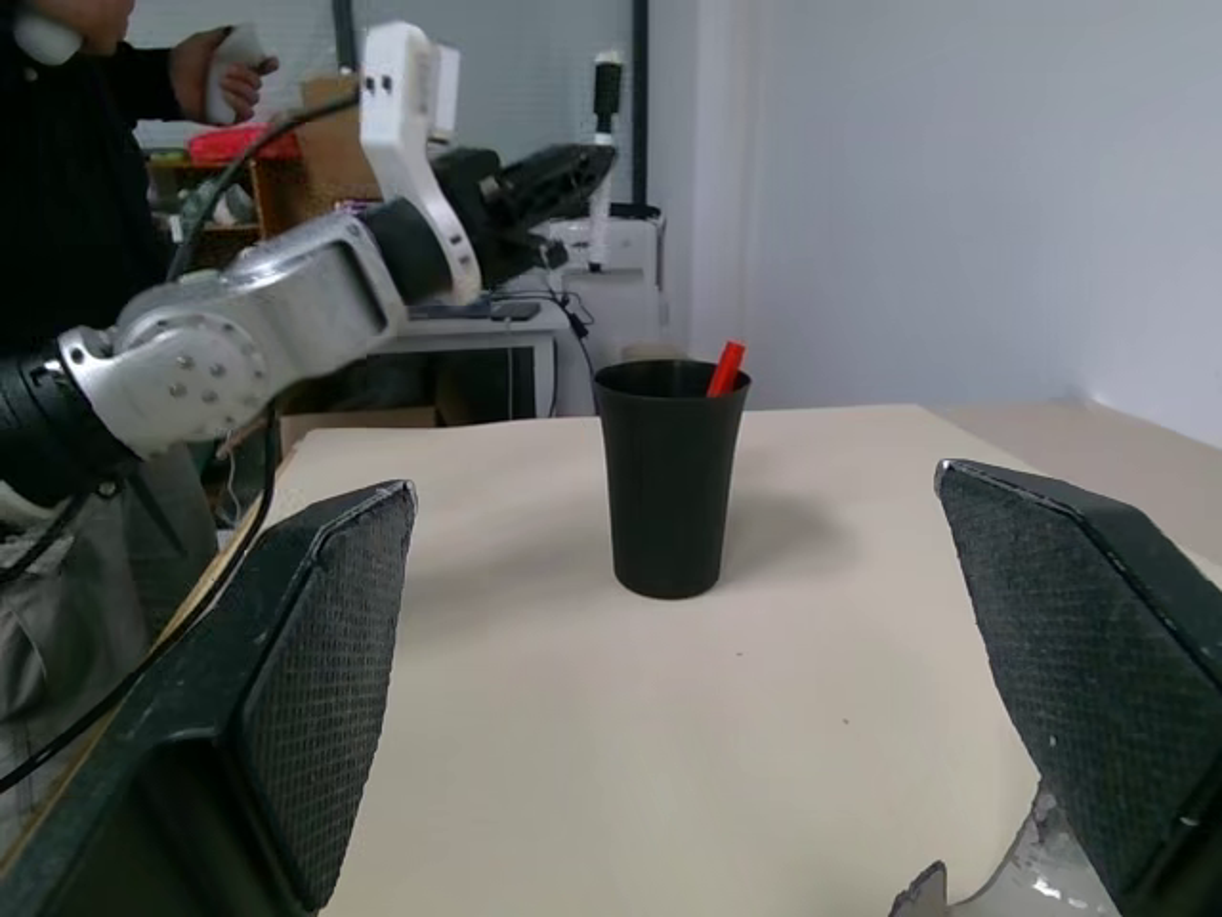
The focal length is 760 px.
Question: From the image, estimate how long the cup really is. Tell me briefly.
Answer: Probably 5.2 inches.

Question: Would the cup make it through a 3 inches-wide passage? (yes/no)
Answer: Yes

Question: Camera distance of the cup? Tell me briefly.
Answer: 14.7 inches from the camera.

